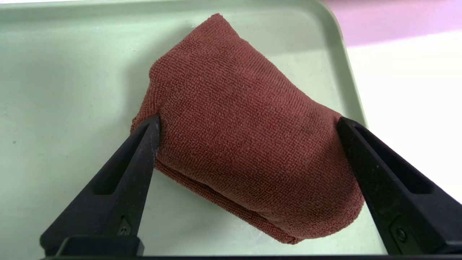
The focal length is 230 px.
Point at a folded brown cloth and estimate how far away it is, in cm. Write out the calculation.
Position in the image: (245, 144)
Edge pixels: (154, 63), (349, 224)
Size in pixels = √((349 - 154)² + (224 - 63)²) = 253 px
True size ≈ 12.5 cm
Distance = focal length × true size / size in pixels = 230 × 12.5 / 253 = 11.4 cm
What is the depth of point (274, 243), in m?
0.16
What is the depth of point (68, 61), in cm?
13.6
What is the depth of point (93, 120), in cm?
13.7
